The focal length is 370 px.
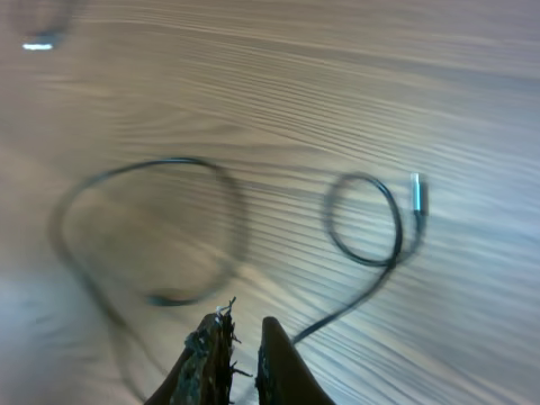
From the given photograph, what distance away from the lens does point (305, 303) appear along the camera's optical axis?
0.31 metres

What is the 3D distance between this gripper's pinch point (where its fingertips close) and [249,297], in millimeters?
239

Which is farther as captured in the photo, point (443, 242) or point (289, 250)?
point (289, 250)

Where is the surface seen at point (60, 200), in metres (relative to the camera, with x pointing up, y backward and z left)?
(0.002, -0.442, 0.264)

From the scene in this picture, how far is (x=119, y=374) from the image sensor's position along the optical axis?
0.37m

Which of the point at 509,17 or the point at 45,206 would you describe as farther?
the point at 45,206

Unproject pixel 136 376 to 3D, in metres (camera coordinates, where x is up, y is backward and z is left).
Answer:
(-0.175, -0.359, 0.135)

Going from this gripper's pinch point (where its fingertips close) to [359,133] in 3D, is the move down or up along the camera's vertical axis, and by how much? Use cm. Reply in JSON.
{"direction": "up", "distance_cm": 9.3}

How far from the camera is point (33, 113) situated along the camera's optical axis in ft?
1.61

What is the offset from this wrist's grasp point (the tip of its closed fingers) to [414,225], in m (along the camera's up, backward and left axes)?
(0.017, -0.192, -0.116)

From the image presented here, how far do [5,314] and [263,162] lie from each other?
0.40 metres

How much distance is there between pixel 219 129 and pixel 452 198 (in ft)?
0.72

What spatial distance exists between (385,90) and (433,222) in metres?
0.12

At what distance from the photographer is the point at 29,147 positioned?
0.48 meters

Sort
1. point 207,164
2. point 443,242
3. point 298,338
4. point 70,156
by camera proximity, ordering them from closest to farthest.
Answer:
point 443,242, point 298,338, point 207,164, point 70,156

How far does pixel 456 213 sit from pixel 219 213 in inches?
7.92

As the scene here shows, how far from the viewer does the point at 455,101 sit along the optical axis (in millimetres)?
289

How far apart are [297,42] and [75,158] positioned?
0.30 metres

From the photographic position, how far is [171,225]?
37.2cm

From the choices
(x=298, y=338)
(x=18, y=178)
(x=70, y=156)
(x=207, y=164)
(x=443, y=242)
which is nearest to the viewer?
(x=443, y=242)

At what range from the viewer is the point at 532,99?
0.27 m

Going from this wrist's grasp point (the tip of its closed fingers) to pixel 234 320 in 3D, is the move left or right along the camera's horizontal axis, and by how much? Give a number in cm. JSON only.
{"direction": "left", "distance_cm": 2.7}

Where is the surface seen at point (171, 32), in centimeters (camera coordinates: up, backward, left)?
(19.8, -41.5, 11.5)

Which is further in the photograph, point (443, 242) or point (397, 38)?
point (397, 38)

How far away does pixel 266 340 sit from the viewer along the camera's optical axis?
0.08 metres

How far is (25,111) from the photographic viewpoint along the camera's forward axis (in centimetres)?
49.9

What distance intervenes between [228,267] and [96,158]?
8.86 inches
